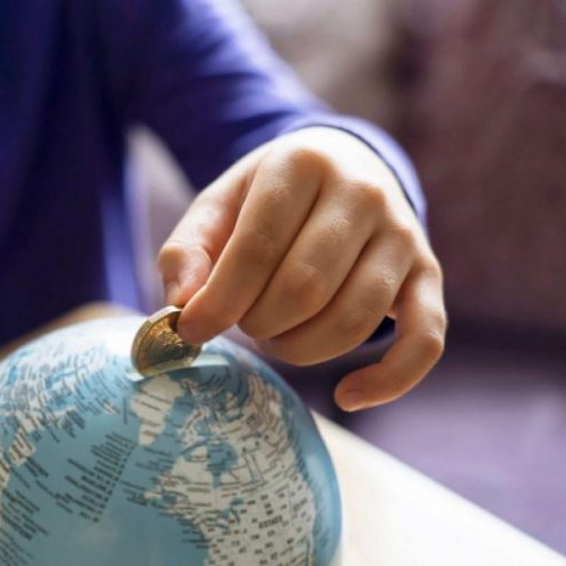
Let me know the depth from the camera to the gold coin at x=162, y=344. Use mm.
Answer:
The camera is 395 millimetres from the gold coin at x=162, y=344.
